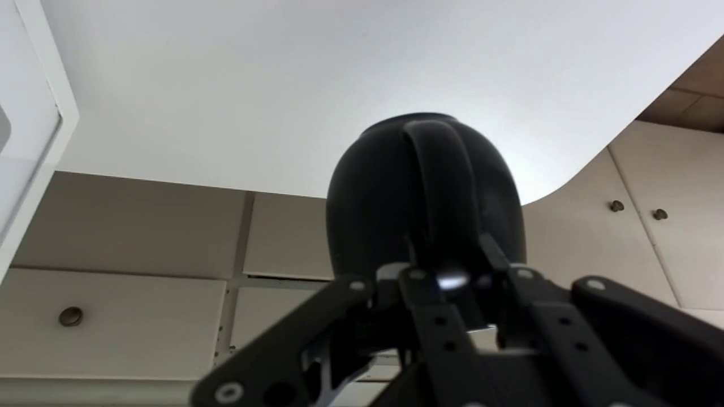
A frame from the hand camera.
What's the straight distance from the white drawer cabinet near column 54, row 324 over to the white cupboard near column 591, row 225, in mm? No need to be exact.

1071 mm.

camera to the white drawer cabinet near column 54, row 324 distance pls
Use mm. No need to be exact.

602 mm.

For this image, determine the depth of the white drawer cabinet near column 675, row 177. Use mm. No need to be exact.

1131 mm.

